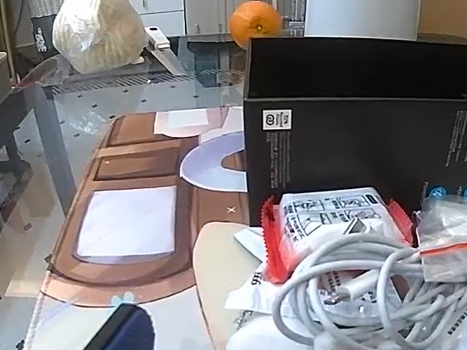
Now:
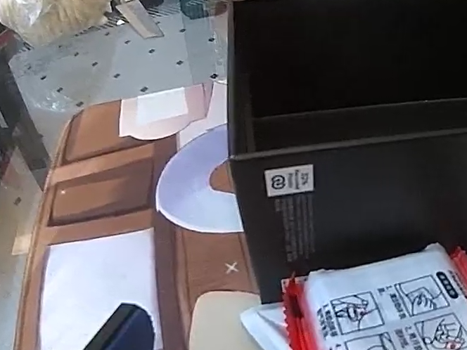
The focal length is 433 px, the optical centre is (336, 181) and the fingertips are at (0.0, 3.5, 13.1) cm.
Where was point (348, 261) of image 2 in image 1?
[309, 189]
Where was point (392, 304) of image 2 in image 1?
[332, 203]
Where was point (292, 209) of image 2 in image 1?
[277, 142]
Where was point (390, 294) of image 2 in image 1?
[332, 200]
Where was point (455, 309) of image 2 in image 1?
[373, 207]
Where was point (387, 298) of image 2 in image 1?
[329, 201]
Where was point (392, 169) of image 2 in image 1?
[343, 123]
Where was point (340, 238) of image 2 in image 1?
[307, 177]
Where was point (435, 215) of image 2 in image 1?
[374, 170]
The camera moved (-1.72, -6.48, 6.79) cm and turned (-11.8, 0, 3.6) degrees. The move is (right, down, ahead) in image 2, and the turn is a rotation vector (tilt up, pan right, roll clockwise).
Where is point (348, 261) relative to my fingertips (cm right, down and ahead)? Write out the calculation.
Same point in image 1: (309, 189)
Lens distortion: small
Corrected for the turn = (309, 189) rotated by (11.8, 0, -3.6) degrees = (306, 101)
Disparity in y = 101 - 261 = -160 px
Pixels from centre = 101 - 181 = -80 px
Depth = (focal length × move down - pixels from centre × move ahead) / disparity = (433 × (-6.48) - (-80) × 6.79) / (-160) = (-2805.84 - (-543.2)) / (-160) = -2262.64 / (-160) = 14.1 cm
Right of the camera = (x - centre x) × depth / focal length = (348 - 336) × 14.1 / 433 = 0.4 cm
Down from the camera = (y - centre y) × depth / focal length = (261 - 181) × 14.1 / 433 = 2.6 cm
From the fingertips = (right, down, depth) - fingertips = (0.4, 2.6, 14.1) - (0.0, 3.5, 13.1) = (0.4, -0.9, 1.0) cm
Would closing now pinch that exact spot? maybe
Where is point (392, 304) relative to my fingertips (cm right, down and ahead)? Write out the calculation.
Same point in image 1: (332, 203)
Lens distortion: small
Corrected for the turn = (332, 203) rotated by (11.8, 0, -3.6) degrees = (331, 114)
Disparity in y = 114 - 304 = -190 px
Pixels from centre = 114 - 181 = -67 px
Depth = (focal length × move down - pixels from centre × move ahead) / disparity = (433 × (-6.48) - (-67) × 6.79) / (-190) = (-2805.84 - (-454.93)) / (-190) = -2350.91 / (-190) = 12.4 cm
Right of the camera ≈ 1.7 cm
Down from the camera ≈ 3.7 cm
From the fingertips = (right, down, depth) - fingertips = (1.7, 3.7, 12.4) - (0.0, 3.5, 13.1) = (1.7, 0.2, -0.7) cm
Would closing now pinch that exact spot? yes
